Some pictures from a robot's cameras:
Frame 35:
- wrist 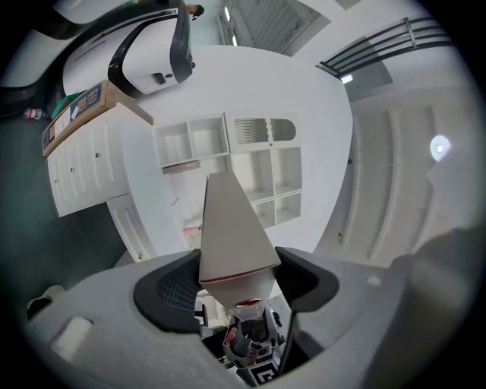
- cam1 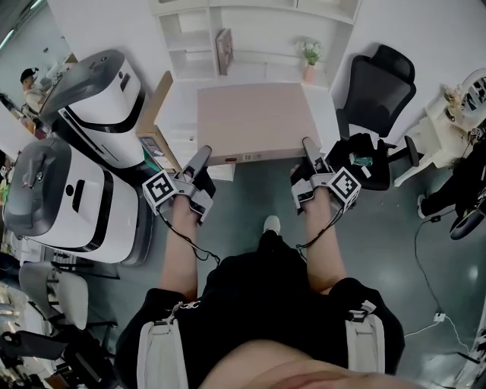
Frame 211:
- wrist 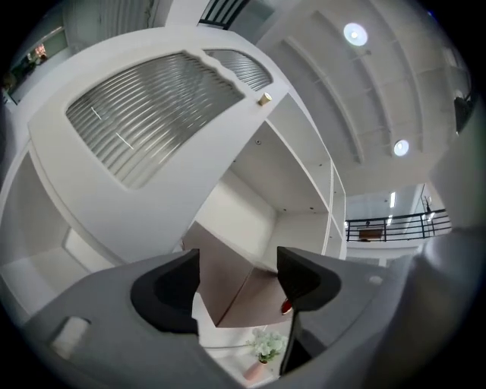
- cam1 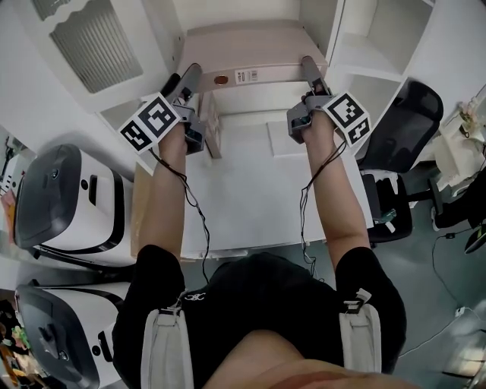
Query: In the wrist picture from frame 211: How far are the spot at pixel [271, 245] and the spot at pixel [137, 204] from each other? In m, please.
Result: About 0.487 m
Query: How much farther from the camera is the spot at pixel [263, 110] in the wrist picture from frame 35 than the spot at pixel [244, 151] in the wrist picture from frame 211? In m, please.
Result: 0.612 m
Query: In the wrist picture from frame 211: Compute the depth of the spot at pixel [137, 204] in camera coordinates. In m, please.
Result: About 0.079 m
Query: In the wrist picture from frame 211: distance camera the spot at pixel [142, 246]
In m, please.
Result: About 0.075 m
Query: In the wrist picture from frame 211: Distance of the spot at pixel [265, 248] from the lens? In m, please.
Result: About 0.468 m
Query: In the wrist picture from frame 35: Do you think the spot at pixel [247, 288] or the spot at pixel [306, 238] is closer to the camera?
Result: The spot at pixel [247, 288]
